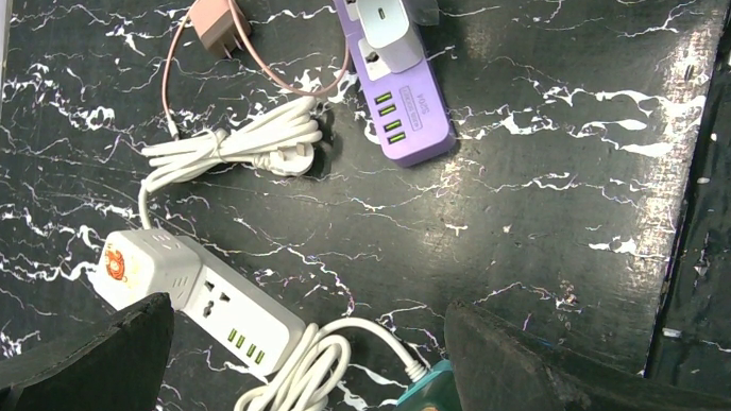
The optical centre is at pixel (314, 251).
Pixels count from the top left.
(1) Could you estimate how far the white adapter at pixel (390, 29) is from the gripper's fingertips in each direction? Please give signed x, y, z in centimetres, where the axes are x right, y down, z forward.
Solution: (4.9, -15.5, 13.4)
